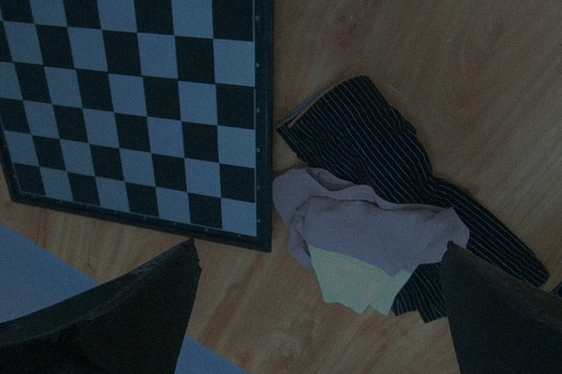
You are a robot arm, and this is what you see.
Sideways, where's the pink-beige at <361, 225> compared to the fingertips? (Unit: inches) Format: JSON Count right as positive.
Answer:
{"right_in": 1.3}
